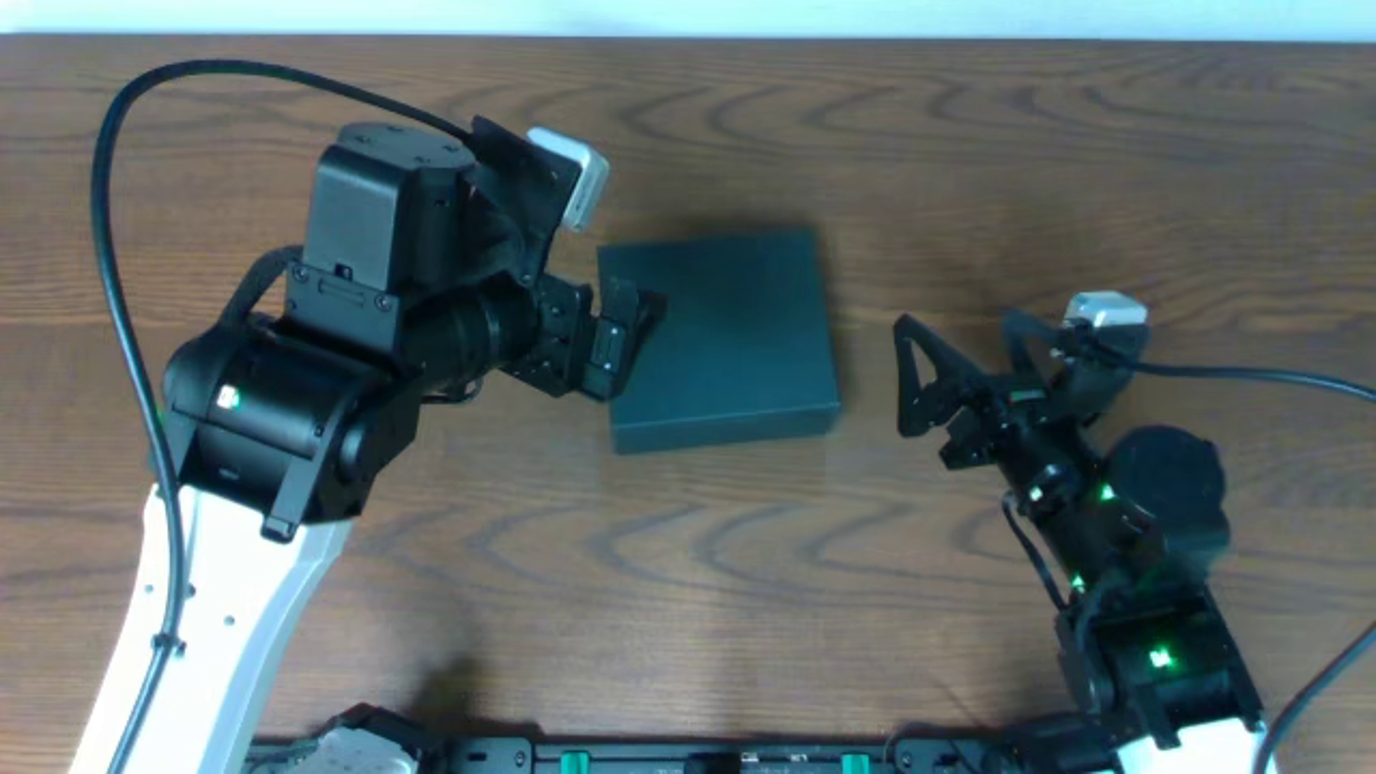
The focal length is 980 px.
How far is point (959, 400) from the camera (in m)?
0.59
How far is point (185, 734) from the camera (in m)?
0.36
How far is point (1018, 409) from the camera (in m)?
0.58
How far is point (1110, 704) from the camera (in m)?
0.53
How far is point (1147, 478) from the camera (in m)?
0.50
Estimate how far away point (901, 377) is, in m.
0.64
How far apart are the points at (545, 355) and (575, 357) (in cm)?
1.7
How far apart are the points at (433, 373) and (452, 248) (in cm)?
6.3
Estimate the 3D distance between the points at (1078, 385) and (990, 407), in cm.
10.6
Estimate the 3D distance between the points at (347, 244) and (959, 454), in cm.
38.6
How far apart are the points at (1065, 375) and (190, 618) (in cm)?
53.6
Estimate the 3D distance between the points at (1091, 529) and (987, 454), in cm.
10.2
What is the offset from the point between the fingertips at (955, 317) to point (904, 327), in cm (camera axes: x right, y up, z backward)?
-4.2, -0.9, 3.1
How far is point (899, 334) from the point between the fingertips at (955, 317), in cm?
5.4
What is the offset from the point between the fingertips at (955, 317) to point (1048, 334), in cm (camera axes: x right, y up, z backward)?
6.1, -1.2, 0.6
